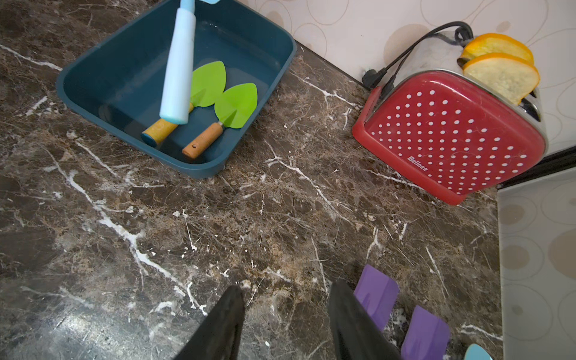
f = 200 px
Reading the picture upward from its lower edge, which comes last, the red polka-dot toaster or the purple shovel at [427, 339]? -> the red polka-dot toaster
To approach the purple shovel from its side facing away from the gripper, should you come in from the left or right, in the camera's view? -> right
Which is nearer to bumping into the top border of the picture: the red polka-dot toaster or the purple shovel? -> the red polka-dot toaster
